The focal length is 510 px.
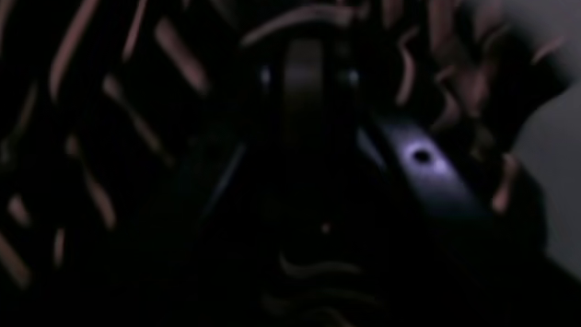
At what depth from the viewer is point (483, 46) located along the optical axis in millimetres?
298

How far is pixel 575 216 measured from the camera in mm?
300

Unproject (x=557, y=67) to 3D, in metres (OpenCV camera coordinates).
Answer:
(0.177, -0.063, 0.320)

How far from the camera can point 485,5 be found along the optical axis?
0.32m

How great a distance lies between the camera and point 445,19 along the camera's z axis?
11.51 inches

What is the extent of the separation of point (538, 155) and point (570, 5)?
117 millimetres

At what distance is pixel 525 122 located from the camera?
0.994 feet

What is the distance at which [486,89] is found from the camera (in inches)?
11.40

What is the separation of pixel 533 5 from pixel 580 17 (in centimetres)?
3.7

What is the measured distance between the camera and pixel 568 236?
0.971ft

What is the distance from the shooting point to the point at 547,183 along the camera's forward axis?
301 millimetres

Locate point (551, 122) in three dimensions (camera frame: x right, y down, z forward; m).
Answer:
(0.165, -0.026, 0.310)

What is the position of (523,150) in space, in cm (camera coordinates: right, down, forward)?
(14.2, -0.8, 30.1)

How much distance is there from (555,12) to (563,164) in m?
0.11

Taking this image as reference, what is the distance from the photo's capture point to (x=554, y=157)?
30.6cm
